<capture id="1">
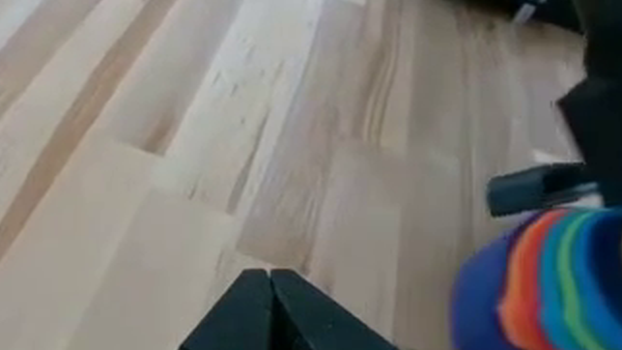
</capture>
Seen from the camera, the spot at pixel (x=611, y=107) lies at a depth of 28.1 centimetres.
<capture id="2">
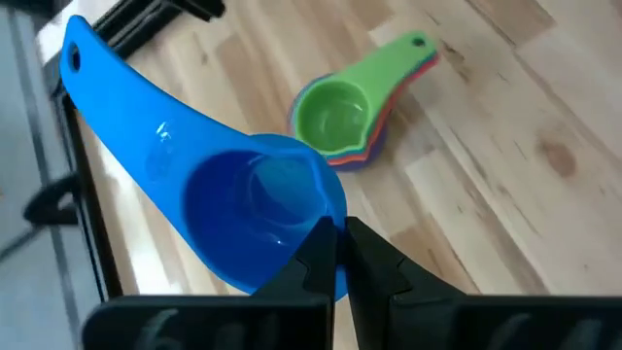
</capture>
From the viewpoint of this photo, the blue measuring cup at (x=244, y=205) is 12.9 centimetres away.
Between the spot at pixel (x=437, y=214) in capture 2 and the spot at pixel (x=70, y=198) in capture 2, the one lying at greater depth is the spot at pixel (x=70, y=198) in capture 2.
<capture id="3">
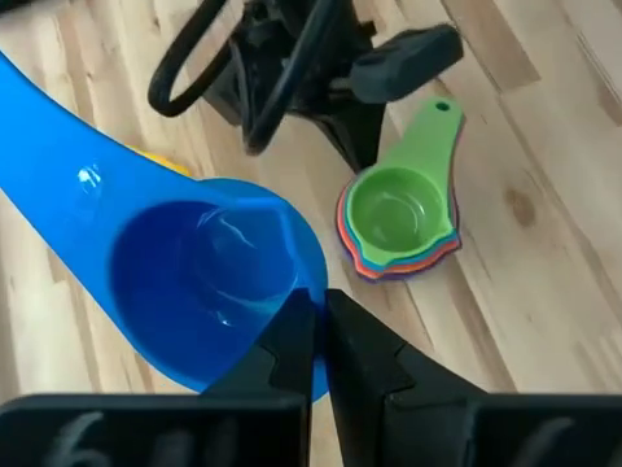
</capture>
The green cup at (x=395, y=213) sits 30.9 centimetres from the camera.
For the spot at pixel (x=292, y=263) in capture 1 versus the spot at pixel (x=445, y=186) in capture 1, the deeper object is the spot at pixel (x=445, y=186) in capture 1.
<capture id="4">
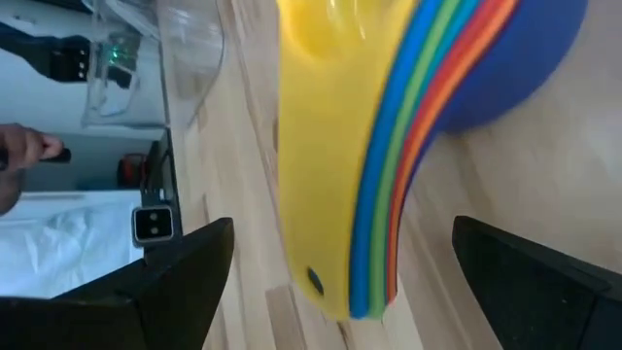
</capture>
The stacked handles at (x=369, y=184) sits 7.8 centimetres from the camera.
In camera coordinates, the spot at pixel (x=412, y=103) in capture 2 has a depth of 30.4 centimetres.
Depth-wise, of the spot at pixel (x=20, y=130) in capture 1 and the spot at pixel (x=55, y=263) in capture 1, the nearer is the spot at pixel (x=55, y=263) in capture 1.
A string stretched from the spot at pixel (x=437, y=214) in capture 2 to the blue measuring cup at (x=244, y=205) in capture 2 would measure 20.7 centimetres.
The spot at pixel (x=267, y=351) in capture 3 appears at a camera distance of 6.9 centimetres.
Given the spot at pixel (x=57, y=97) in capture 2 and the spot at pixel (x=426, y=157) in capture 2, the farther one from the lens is the spot at pixel (x=57, y=97) in capture 2.
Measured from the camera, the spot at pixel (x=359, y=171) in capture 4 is 7.7 centimetres away.
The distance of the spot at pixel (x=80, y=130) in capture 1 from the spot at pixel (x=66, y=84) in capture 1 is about 4.0 centimetres.
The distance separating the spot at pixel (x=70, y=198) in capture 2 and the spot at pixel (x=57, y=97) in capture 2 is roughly 16.6 centimetres.
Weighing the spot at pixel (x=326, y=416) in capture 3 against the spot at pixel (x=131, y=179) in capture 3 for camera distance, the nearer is the spot at pixel (x=131, y=179) in capture 3.
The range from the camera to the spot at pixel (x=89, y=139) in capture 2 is 45.7 centimetres.
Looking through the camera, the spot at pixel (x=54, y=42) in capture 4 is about 62.7 centimetres away.
